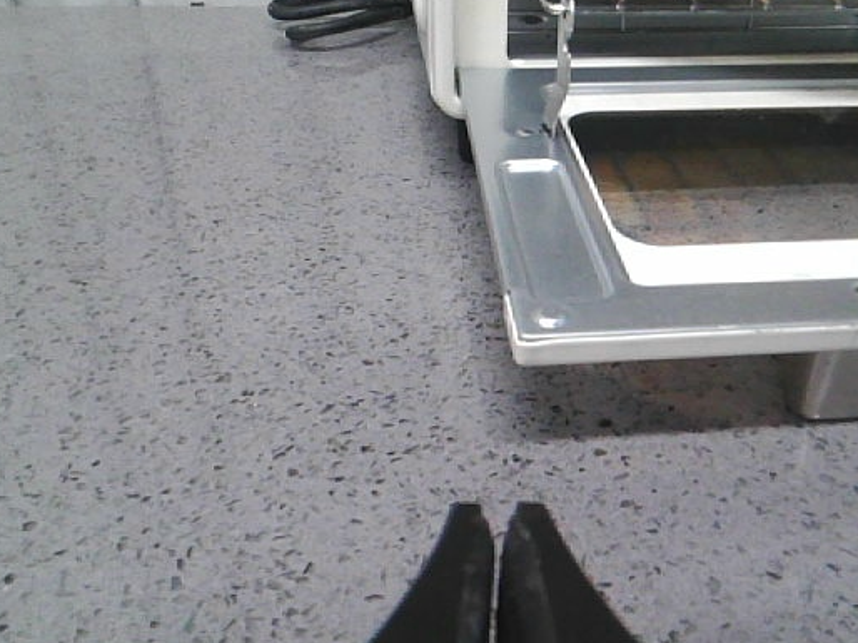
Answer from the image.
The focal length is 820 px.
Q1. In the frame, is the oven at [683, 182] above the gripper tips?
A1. Yes.

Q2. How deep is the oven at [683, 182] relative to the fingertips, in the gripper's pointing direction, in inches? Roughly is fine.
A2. Looks like 9 inches.

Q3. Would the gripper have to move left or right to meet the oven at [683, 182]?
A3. The oven at [683, 182]? right.

